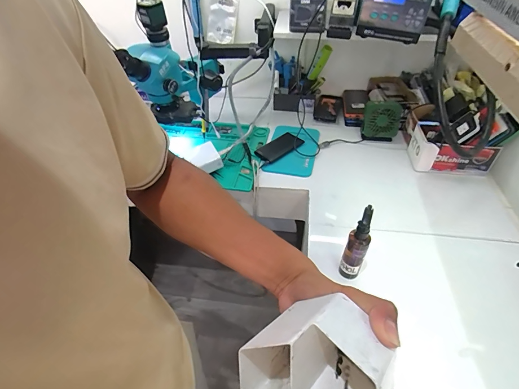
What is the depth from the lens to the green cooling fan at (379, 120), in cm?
91.7
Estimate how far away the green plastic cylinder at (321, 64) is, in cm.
96.8
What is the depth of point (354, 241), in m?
0.546
